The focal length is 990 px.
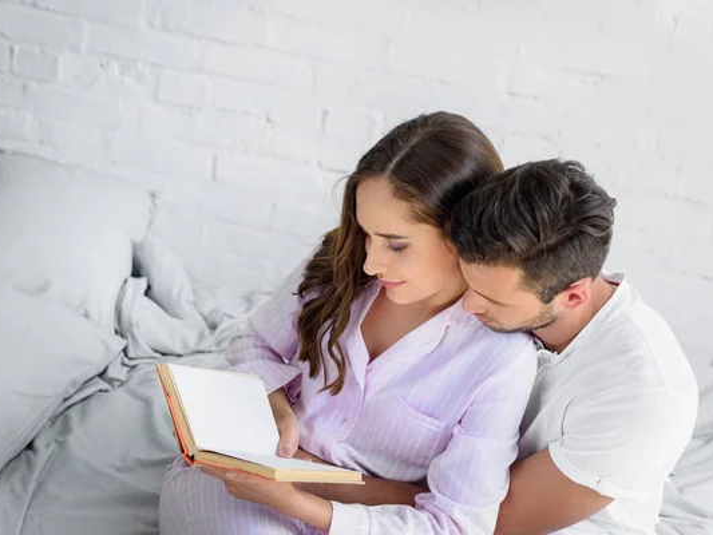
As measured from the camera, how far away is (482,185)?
1.37 meters

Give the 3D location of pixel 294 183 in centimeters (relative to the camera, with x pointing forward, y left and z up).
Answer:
(253, 16, 22)

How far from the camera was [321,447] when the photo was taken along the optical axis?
156 cm

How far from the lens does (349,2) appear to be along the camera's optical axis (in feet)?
7.82

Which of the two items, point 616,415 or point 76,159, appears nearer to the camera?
point 616,415

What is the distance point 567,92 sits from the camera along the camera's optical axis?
7.86 ft

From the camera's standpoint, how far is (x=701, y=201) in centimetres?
243

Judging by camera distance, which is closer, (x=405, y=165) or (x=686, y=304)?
(x=405, y=165)

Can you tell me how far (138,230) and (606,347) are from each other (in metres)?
1.33

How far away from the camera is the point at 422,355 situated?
1.51m

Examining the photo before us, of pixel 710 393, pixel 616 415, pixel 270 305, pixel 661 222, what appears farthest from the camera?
pixel 661 222

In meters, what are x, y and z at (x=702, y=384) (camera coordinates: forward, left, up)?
(2.11, -0.74, -0.25)

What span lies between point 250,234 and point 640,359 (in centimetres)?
139

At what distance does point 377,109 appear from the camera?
2449mm

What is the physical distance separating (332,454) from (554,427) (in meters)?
0.35

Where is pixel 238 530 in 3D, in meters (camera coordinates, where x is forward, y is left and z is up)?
(1.41, 0.17, -0.38)

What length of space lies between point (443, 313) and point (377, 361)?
0.42 feet

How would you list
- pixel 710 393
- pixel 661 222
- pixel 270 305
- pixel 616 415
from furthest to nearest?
pixel 661 222, pixel 710 393, pixel 270 305, pixel 616 415

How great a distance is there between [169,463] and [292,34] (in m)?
1.15

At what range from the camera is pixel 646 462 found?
4.48 feet

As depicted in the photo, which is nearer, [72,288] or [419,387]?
[419,387]

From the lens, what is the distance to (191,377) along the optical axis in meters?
1.44

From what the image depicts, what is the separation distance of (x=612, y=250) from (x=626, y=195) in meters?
0.15
